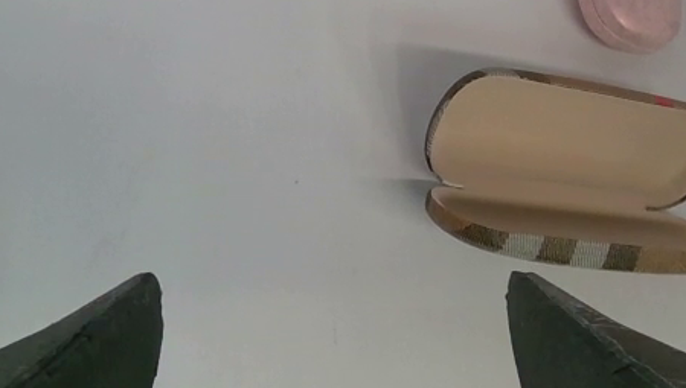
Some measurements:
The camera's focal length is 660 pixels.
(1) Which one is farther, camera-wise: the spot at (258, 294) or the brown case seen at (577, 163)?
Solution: The brown case seen at (577, 163).
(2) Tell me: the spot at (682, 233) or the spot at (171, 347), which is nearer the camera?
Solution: The spot at (171, 347).
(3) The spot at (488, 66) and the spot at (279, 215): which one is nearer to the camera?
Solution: The spot at (279, 215).
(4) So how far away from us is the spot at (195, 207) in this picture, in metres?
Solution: 0.275 metres.
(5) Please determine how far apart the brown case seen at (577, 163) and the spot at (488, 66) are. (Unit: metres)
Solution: 0.070 metres.
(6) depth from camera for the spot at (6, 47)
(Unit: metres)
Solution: 0.271 metres.
